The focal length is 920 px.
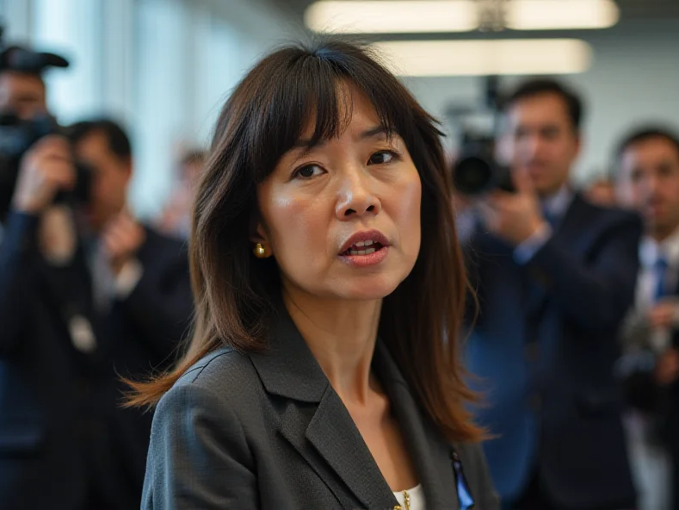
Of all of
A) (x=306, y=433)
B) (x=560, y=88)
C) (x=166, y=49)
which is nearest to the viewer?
(x=306, y=433)

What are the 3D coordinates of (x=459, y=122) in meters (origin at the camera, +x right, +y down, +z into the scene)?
(0.37, -0.41, 2.84)

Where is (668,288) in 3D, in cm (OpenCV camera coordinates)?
(120, 12, 335)

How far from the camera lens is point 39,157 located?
2482mm

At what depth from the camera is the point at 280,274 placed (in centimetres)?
146

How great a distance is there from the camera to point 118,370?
2542mm

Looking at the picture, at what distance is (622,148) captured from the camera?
387 centimetres

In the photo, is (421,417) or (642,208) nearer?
(421,417)

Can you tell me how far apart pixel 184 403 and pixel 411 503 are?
16.2 inches

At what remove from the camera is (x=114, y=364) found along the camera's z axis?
8.14 ft

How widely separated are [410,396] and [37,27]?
3.69 metres

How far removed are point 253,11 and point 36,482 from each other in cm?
702

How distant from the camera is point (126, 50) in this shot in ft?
19.4

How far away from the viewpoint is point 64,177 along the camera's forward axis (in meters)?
2.50

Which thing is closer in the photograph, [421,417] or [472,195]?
[421,417]

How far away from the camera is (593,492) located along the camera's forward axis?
2601 mm

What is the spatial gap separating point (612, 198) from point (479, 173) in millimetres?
2585

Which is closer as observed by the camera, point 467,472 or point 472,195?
point 467,472

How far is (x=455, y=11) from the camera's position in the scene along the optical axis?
7.54 metres

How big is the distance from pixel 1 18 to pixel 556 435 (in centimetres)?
180

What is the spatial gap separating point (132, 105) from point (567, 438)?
4.26 m

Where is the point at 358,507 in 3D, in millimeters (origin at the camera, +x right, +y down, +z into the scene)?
(25, 339, 1235)

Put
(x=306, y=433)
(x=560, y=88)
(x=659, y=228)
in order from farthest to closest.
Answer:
(x=659, y=228) > (x=560, y=88) > (x=306, y=433)
